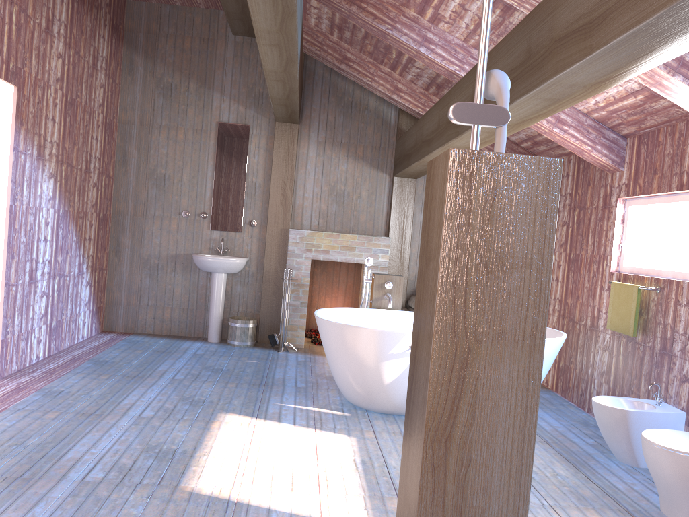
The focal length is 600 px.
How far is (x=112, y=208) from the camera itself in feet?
21.6

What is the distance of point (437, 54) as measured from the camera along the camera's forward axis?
4.52 metres

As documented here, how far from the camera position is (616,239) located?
4707 millimetres

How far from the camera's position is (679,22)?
177cm

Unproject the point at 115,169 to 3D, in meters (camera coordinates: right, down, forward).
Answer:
(-2.52, -0.98, 6.57)

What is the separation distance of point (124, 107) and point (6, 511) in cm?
498

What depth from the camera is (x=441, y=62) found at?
453 cm

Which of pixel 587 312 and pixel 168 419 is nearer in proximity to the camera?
pixel 168 419

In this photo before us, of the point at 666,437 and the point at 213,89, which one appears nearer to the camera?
the point at 666,437

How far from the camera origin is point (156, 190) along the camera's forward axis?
6.61 m

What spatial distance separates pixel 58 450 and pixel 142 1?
5.11 metres

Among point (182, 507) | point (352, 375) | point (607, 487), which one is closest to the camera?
point (182, 507)

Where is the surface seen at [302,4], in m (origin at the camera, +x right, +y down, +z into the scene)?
(-0.28, -1.69, 3.98)

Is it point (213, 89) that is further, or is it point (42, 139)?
point (213, 89)

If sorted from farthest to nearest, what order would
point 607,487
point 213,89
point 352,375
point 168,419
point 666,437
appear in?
point 213,89
point 352,375
point 168,419
point 607,487
point 666,437

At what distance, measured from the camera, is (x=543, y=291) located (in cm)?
134

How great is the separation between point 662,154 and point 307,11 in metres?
3.42

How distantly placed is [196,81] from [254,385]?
357 cm

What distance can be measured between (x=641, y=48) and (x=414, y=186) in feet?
15.5

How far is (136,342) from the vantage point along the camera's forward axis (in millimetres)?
6107

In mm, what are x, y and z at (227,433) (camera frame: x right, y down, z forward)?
(-717, 1073, 3666)

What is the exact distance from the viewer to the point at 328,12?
213 inches

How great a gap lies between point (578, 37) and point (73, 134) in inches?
181
